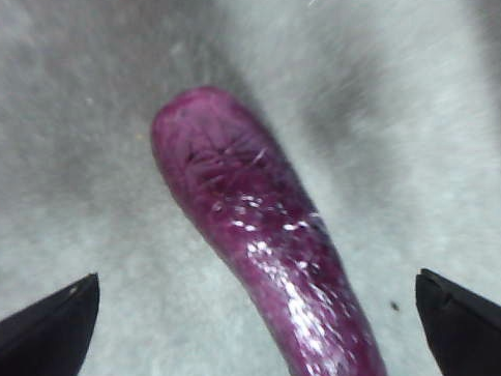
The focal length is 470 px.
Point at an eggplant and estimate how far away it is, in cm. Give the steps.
Pixel: (232, 180)
Opposite edges: (248, 292), (330, 239)
Size in the image = sqrt((330 - 248)^2 + (292 - 239)^2) = 98 px
Actual size: about 3.2 cm
Depth = focal length * actual size / size in the image = 470 * 3.2 / 98 = 15.3 cm
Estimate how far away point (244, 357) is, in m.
0.182
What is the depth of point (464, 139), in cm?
20.4
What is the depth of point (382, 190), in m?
0.195
